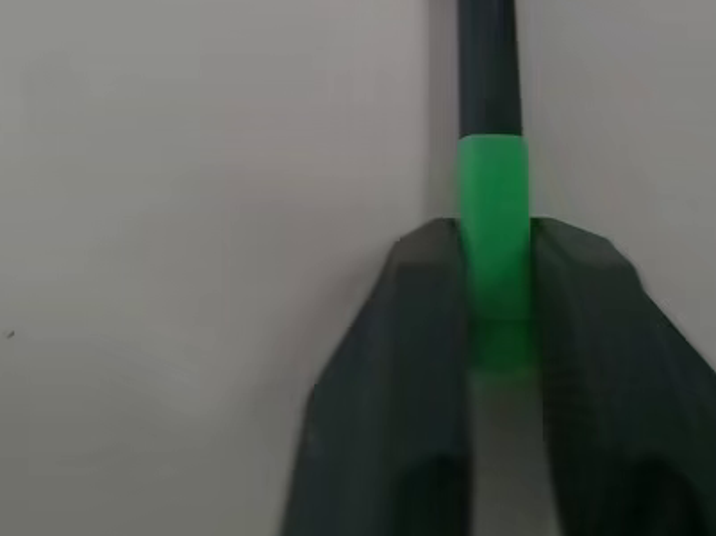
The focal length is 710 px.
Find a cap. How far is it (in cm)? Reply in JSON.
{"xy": [491, 224], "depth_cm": 8.9}
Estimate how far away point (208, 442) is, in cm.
8.9
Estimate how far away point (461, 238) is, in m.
0.087
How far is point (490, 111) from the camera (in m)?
0.094
